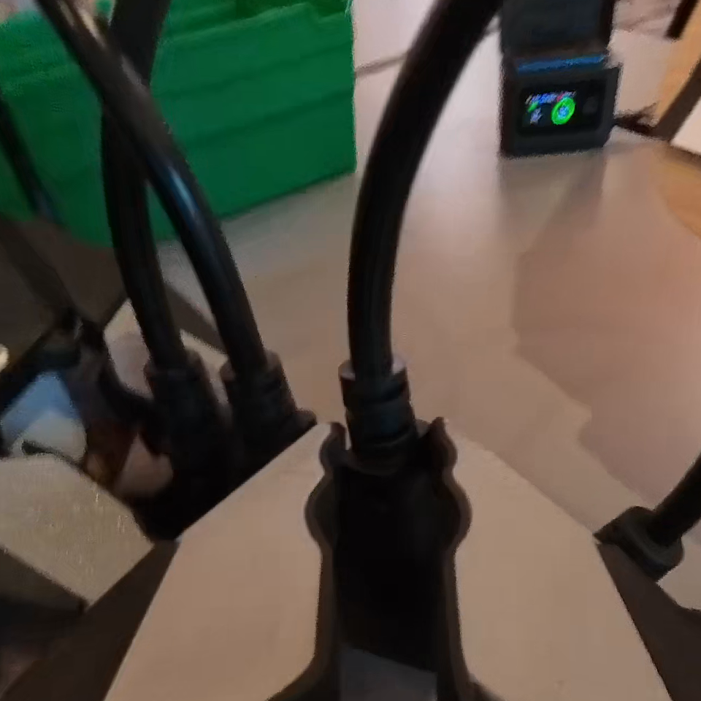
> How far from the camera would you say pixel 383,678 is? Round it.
From the lens, pixel 383,678 is about 16cm away.
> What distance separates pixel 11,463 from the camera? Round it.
The z-distance from the camera to pixel 11,463 is 15cm.
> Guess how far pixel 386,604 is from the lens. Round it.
From where the picture was taken, pixel 386,604 is about 13cm away.
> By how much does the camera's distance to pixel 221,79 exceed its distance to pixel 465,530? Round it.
From the viewpoint, pixel 221,79 is farther than pixel 465,530 by approximately 31cm.
